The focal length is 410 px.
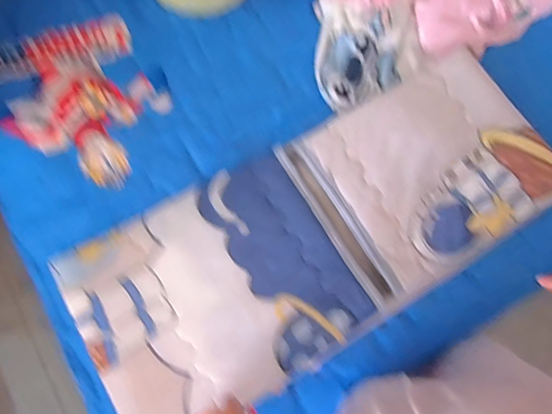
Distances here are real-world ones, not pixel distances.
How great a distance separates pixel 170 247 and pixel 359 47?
0.575 m

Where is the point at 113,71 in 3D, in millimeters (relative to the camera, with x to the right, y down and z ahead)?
(-343, -284, 831)

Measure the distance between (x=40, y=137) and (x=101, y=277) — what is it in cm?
31.0

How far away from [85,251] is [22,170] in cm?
20.3

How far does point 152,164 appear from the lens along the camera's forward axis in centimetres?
80.2

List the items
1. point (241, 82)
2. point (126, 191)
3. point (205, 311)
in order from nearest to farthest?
point (205, 311) < point (126, 191) < point (241, 82)

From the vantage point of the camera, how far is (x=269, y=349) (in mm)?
691

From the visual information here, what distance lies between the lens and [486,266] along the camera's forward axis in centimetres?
80.3

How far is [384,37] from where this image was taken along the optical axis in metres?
0.887

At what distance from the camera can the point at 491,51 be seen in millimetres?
974

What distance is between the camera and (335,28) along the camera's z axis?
88.3cm

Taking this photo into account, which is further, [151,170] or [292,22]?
[292,22]

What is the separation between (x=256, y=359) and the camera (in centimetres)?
68.8

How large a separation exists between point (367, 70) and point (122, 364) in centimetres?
74.6

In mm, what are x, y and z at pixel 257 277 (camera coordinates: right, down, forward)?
(-35, 124, 726)

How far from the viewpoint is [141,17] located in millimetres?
869

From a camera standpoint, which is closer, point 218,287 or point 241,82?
point 218,287

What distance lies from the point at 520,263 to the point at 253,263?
19.63 inches

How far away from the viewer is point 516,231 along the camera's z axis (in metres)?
0.782

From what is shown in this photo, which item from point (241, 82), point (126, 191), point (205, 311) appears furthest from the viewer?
point (241, 82)

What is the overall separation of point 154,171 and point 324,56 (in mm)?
435

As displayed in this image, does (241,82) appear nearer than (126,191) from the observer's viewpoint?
No

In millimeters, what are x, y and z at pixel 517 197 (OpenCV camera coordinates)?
(448, -18, 794)
